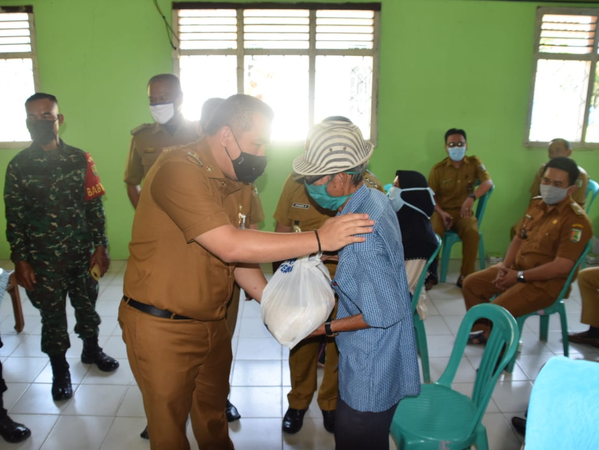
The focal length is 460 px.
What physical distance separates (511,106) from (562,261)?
9.36ft

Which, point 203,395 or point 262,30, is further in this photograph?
point 262,30

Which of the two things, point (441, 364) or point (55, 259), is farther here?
point (441, 364)

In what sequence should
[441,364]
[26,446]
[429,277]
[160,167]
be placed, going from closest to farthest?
1. [160,167]
2. [26,446]
3. [441,364]
4. [429,277]

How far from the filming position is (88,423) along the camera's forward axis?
250cm

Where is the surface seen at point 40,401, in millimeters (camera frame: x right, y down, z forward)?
(-1548, 1055, 2692)

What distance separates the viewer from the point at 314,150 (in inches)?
61.0

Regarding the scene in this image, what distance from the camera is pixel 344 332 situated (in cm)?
156

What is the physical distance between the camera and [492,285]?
3231mm

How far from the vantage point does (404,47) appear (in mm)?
4957

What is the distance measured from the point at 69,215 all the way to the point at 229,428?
1.52m

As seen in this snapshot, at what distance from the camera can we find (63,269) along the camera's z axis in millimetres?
2651

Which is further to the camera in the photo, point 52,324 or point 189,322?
point 52,324

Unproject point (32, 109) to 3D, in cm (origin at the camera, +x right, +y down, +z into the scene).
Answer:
(-152, -66, 257)

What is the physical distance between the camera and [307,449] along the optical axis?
234cm

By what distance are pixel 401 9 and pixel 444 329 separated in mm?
3350

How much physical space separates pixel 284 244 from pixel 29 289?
191 centimetres

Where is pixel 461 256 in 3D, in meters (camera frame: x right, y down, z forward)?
(1.91, 0.37, 5.45)

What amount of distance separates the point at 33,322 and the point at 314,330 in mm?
3185

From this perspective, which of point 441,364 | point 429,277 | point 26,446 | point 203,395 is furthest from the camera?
point 429,277

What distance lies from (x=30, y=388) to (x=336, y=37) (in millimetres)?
4196

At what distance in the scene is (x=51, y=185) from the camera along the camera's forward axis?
2558 mm

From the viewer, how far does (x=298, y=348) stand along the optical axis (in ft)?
7.69
